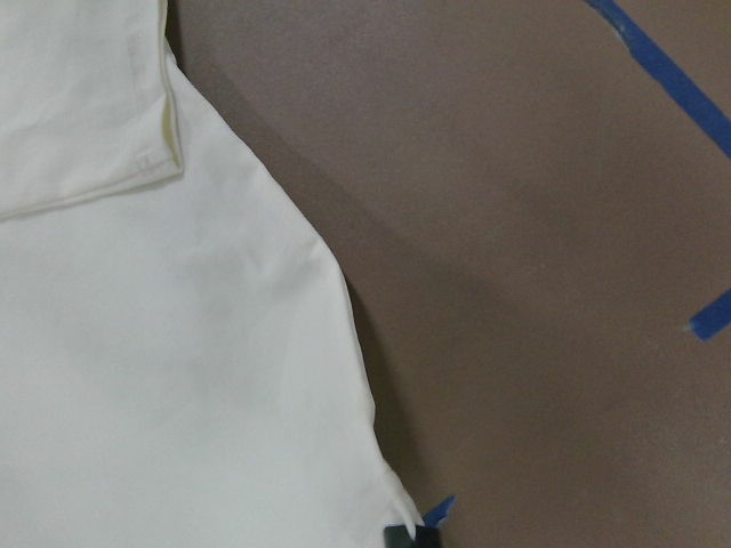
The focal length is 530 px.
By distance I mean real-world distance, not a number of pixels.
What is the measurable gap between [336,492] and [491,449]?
0.067 meters

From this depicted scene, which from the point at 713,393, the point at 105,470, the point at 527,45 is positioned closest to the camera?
the point at 713,393

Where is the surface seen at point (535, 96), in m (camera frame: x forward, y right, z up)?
(0.227, 0.072, 0.076)

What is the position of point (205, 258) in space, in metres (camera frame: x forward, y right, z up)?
(0.246, -0.075, 0.006)

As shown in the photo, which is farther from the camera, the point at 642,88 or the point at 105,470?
the point at 105,470

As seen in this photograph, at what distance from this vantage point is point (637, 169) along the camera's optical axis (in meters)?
0.217

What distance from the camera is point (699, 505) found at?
205 mm

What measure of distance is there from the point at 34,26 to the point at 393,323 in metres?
0.239

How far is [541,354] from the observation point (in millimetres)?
220

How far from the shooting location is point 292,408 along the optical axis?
0.756 ft

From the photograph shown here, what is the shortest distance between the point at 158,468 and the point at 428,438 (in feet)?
0.417

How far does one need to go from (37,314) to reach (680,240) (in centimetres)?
29.7

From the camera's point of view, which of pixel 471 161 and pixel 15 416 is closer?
pixel 471 161

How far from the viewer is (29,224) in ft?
0.873

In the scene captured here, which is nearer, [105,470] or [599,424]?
[599,424]

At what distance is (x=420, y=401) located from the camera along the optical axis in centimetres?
22.8

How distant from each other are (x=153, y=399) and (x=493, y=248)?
171mm

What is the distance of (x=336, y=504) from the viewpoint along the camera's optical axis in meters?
0.210

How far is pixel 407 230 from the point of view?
23.4 cm

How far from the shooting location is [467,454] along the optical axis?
223 millimetres

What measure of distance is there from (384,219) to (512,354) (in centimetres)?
8.0

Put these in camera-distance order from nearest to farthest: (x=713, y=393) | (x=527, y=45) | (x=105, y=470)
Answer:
(x=713, y=393) < (x=527, y=45) < (x=105, y=470)

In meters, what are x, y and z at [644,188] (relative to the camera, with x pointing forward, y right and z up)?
(0.216, 0.114, 0.034)
